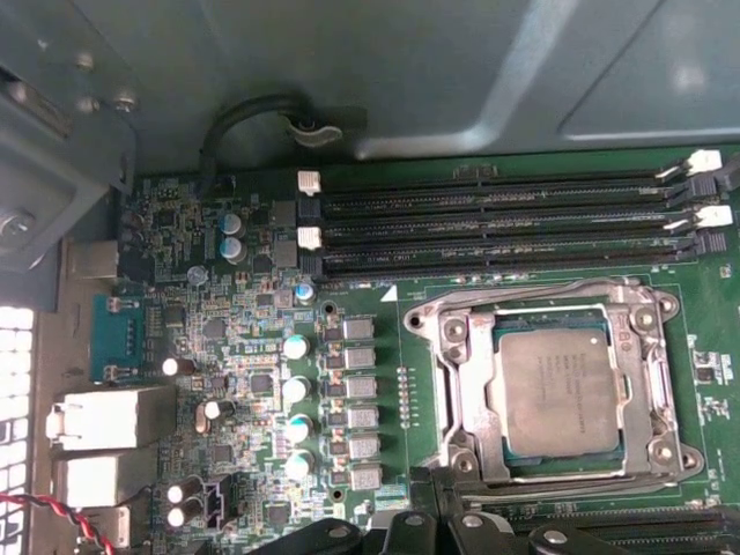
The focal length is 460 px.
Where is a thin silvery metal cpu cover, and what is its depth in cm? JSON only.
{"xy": [463, 382], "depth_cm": 16.1}
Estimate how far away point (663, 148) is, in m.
0.179
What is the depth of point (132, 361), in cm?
16.6
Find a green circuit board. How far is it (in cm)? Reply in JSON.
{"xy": [382, 334], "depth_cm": 17.0}
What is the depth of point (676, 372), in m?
0.167
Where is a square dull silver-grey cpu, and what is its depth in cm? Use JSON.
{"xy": [556, 391], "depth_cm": 15.8}
